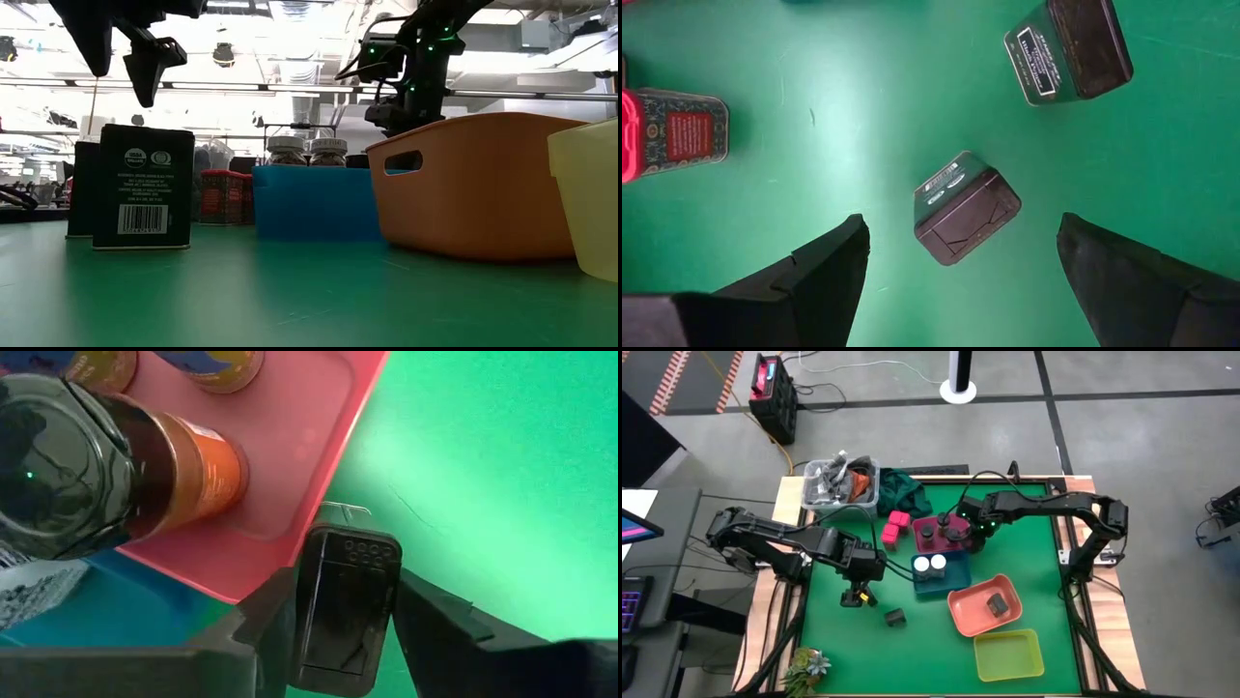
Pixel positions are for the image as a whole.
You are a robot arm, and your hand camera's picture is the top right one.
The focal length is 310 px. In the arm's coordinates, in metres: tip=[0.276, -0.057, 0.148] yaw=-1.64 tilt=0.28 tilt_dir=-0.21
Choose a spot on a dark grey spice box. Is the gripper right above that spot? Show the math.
Dark grey spice box: pixel (967, 206)
Going straight down, the gripper lands at: (948, 204)
Error right in the image ≈ 0.009 m
Error up in the image ≈ -0.001 m
Image right, in the arm's axes = (cos(yaw), sin(yaw)) = (cos(-1.64), sin(-1.64)) = (-0.069, -0.998)
Image up, in the arm's axes = (-sin(yaw), cos(yaw)) = (0.998, -0.069)
Move = error right × image right + error up × image up = 0.009 × (-0.069, -0.998) + (-0.001) × (0.998, -0.069) = (-0.002, -0.009) m
Target = tip + move = (0.276, -0.057) + (-0.002, -0.009) = (0.274, -0.066) m
Length of the move = √((-0.002)² + (-0.009)²) = 0.009 m
Lined up (within 0.02 m)? 0.009 < 0.02, so yes
